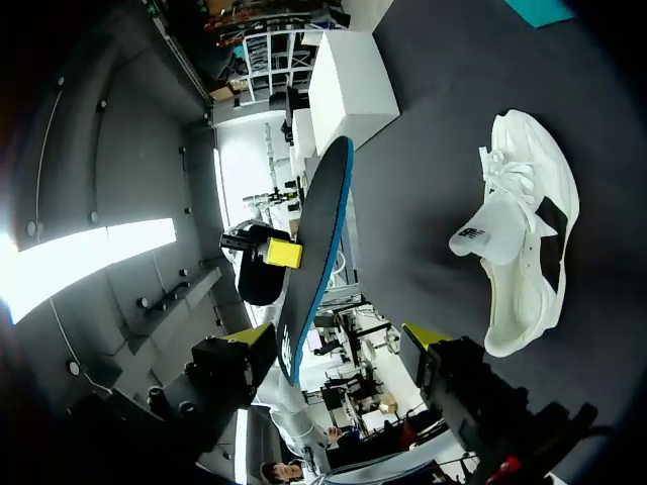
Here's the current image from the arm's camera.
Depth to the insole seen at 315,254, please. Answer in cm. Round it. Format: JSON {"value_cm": 16}
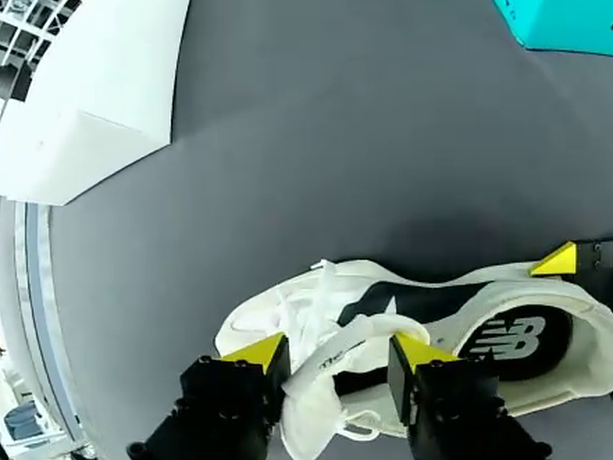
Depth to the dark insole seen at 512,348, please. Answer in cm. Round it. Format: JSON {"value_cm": 15}
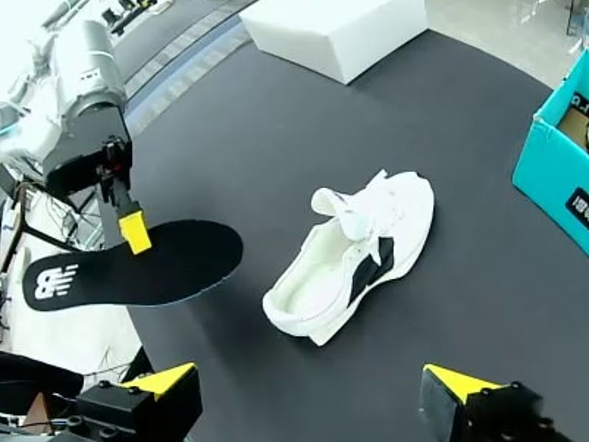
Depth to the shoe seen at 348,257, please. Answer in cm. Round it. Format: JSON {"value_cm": 34}
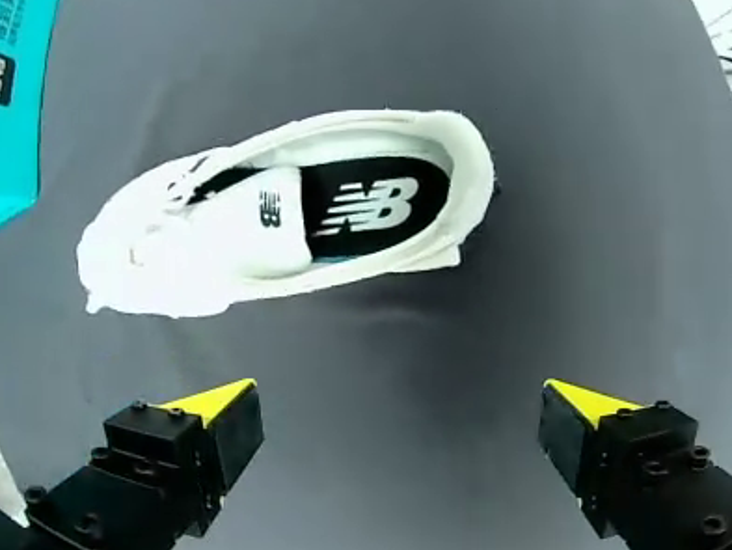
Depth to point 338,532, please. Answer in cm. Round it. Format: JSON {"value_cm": 29}
